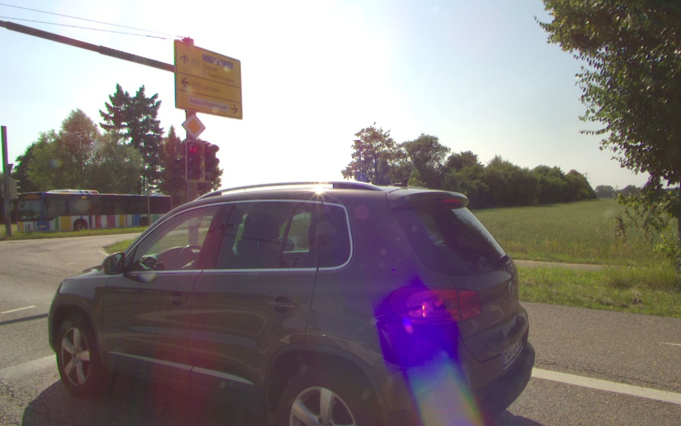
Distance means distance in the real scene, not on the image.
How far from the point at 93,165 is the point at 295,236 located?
51.1 metres

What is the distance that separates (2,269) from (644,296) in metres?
15.0

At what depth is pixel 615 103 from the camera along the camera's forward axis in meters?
7.98

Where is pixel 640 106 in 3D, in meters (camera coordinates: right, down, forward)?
(5.39, -1.83, 7.54)

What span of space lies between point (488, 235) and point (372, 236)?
3.10 feet

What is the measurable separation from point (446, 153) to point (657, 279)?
43.2m

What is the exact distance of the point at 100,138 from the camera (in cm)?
4658

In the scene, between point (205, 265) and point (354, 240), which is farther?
point (205, 265)

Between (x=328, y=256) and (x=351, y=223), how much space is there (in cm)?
25

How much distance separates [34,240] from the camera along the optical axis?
2392cm

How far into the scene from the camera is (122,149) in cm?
4889

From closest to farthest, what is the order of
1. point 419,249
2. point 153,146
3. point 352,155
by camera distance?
point 419,249, point 153,146, point 352,155

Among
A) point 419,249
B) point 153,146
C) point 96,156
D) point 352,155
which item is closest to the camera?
point 419,249

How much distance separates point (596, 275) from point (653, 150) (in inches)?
111

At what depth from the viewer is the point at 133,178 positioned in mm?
49524

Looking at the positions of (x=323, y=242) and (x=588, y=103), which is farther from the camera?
(x=588, y=103)

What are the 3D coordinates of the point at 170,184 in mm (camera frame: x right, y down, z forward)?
(-21895, -3529, 58350)

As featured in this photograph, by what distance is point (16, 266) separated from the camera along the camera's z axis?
12752 mm

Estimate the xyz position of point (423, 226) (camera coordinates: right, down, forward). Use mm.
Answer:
(477, 75, 2482)

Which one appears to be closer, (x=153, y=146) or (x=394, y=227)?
(x=394, y=227)

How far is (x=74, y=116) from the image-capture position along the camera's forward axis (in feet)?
154

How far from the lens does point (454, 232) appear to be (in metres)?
2.52

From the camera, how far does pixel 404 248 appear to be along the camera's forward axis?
90.7 inches
